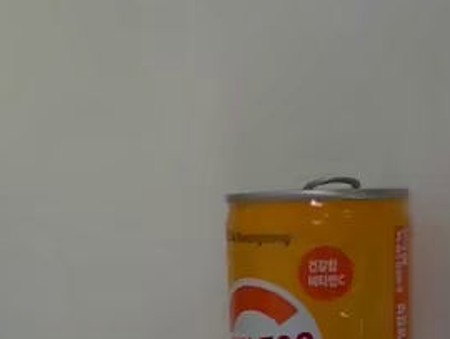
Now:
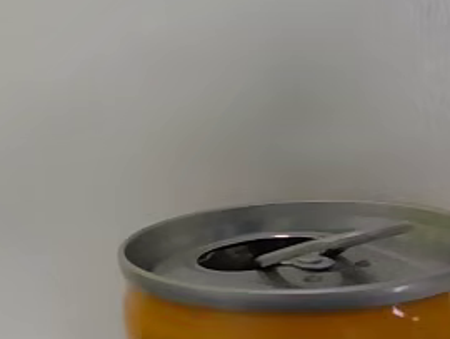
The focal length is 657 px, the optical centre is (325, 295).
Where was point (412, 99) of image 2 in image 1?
out of view
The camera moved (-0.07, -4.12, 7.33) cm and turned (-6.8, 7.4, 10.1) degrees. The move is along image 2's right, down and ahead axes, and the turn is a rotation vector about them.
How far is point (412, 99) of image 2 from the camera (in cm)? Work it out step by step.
In image 1: out of view, so can't triangulate
Depth by eye ≈ 11.9 cm
